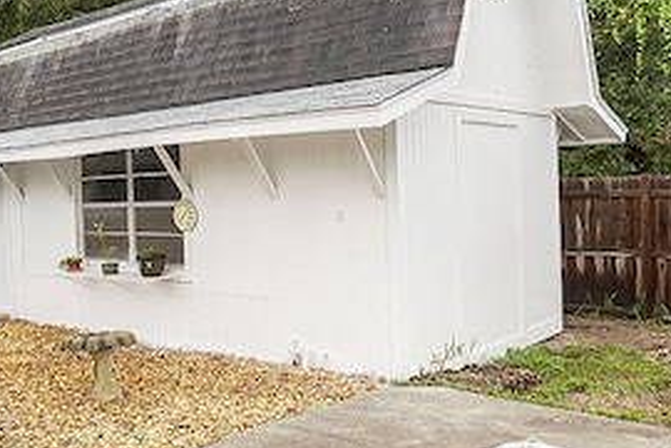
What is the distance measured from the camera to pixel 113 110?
860 cm

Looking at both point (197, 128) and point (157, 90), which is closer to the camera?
point (197, 128)

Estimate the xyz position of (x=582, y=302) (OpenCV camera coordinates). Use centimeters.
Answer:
(302, 95, 988)

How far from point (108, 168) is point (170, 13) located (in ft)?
6.21

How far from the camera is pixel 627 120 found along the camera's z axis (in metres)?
11.9

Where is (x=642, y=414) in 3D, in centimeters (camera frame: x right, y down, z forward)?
(210, 130, 558)

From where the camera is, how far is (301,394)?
20.1ft

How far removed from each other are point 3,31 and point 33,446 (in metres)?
17.6

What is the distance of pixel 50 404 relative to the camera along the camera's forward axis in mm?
5956

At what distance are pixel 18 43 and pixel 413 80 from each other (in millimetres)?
7408

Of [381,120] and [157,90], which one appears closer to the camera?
[381,120]

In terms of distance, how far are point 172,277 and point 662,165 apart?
8.87 m

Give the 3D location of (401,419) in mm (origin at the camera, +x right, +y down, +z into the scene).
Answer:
(434, 1320, 5403)

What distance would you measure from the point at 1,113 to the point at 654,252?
8.60m

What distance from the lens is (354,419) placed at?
213 inches

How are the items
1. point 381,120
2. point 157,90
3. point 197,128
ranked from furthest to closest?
point 157,90, point 197,128, point 381,120

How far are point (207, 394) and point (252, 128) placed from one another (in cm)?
212

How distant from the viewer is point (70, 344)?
245 inches

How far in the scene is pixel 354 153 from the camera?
6.47 metres

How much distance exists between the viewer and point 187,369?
23.0 feet

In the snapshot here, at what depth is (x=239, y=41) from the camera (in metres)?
7.73

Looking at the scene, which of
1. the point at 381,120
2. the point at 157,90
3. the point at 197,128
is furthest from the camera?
the point at 157,90

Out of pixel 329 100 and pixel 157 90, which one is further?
pixel 157 90
